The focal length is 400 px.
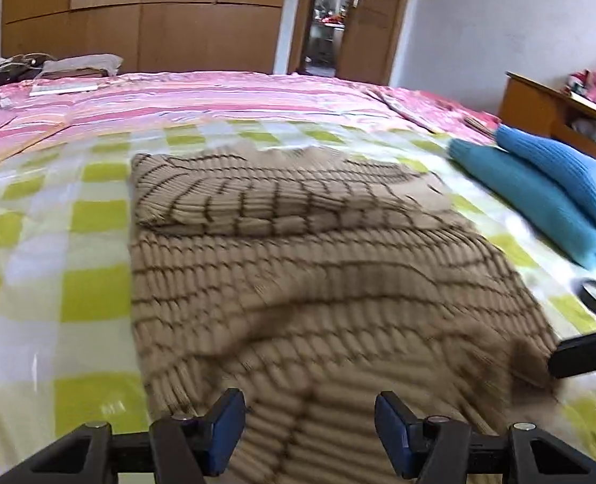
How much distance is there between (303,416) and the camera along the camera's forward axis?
195mm

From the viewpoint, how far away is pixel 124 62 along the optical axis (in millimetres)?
1994

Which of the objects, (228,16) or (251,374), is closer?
(251,374)

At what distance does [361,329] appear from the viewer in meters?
0.273

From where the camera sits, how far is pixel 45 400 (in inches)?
7.30

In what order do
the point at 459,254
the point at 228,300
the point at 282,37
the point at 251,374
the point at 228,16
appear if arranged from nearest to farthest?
1. the point at 251,374
2. the point at 228,300
3. the point at 459,254
4. the point at 228,16
5. the point at 282,37

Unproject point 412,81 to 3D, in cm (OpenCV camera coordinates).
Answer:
(94.0, -138.7, 307.8)

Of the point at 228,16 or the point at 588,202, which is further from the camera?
the point at 228,16

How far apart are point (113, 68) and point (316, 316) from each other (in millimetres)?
1457

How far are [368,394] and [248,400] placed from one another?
66 mm

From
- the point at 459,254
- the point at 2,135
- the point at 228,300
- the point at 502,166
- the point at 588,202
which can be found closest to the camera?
the point at 228,300

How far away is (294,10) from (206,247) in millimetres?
2789

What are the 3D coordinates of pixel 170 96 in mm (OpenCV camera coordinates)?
(-304, -360, 884)

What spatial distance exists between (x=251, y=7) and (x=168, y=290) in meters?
2.329

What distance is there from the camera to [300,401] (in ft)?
0.655

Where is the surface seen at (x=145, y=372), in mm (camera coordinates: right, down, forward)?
(-90, 74, 212)

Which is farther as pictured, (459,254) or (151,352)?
(459,254)

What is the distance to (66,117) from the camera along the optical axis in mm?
739

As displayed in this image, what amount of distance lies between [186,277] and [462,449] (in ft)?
0.822

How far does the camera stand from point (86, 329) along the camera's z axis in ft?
0.787

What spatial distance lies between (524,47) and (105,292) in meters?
2.657

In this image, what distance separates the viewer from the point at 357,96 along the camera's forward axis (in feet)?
3.666

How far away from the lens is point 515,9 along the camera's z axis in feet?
6.528
